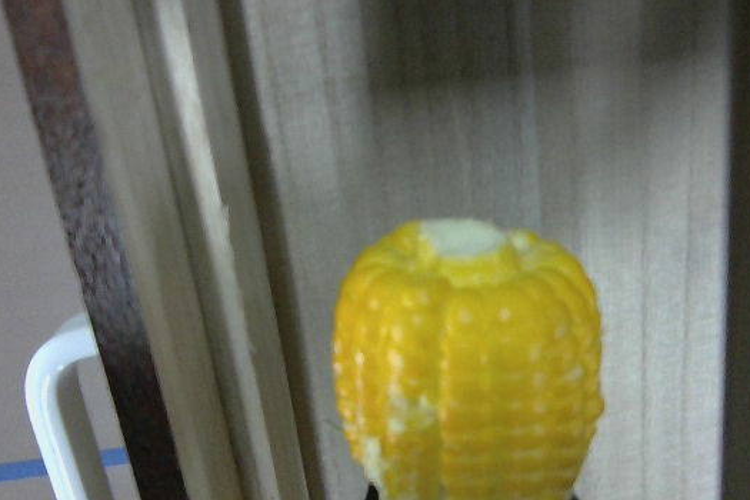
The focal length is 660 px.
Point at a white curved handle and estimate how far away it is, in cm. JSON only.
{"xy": [59, 420], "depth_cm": 15.3}
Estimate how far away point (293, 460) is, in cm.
18.8
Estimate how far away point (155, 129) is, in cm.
12.6
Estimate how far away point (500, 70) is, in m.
0.172
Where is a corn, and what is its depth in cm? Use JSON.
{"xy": [469, 320], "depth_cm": 10.4}
